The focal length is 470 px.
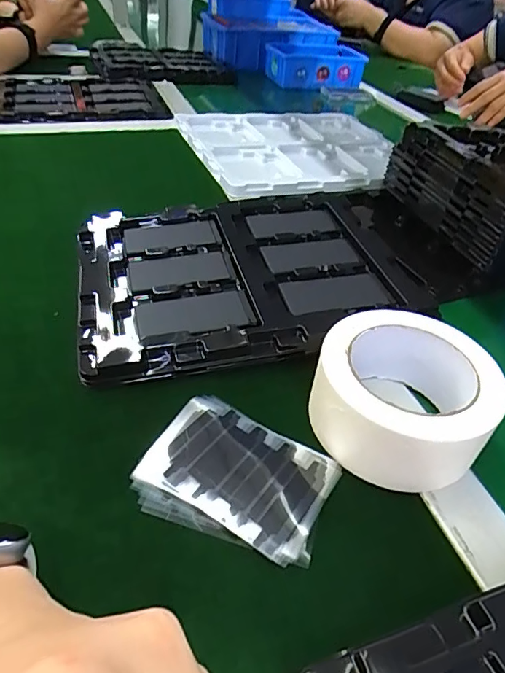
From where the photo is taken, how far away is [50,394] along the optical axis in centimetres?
32.9

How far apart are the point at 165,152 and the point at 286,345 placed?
52.0 centimetres

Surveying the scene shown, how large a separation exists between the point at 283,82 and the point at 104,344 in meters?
1.067

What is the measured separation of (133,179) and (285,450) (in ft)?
1.767

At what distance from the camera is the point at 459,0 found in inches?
62.32

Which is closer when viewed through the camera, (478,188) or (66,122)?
(478,188)

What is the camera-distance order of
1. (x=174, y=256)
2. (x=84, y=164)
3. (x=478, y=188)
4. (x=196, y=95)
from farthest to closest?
(x=196, y=95)
(x=84, y=164)
(x=478, y=188)
(x=174, y=256)

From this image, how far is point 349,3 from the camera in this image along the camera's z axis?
166.7 centimetres

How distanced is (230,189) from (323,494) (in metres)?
0.438

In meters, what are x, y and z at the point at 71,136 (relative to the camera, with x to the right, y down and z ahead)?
(-0.288, -0.318, 0.754)

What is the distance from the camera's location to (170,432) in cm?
30.4

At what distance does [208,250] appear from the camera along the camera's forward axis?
46.4 centimetres

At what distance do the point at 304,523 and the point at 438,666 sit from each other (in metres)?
0.091

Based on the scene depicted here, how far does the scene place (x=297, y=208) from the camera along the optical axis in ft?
1.750

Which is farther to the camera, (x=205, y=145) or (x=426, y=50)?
(x=426, y=50)

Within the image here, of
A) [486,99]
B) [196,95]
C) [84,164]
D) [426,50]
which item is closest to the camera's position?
[84,164]

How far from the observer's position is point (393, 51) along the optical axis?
1717 millimetres

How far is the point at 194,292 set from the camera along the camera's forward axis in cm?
41.2

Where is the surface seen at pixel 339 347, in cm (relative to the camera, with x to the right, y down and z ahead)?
(5.7, 0.7, 31.1)

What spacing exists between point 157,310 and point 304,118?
66.7cm

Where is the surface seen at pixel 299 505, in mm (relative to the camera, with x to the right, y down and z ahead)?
(27, 97, 271)

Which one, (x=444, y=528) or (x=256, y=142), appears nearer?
(x=444, y=528)

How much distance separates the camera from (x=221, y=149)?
723 millimetres
